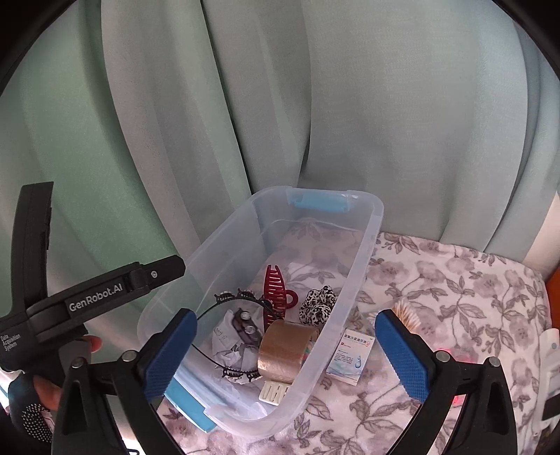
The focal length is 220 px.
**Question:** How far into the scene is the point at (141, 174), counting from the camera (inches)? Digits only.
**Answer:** 9

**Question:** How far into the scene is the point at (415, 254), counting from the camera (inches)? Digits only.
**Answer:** 15

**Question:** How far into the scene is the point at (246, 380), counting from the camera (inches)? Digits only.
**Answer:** 10

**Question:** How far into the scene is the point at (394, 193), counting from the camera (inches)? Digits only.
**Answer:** 13

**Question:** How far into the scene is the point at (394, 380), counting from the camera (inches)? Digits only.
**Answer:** 9

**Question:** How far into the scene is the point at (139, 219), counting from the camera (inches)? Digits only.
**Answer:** 12

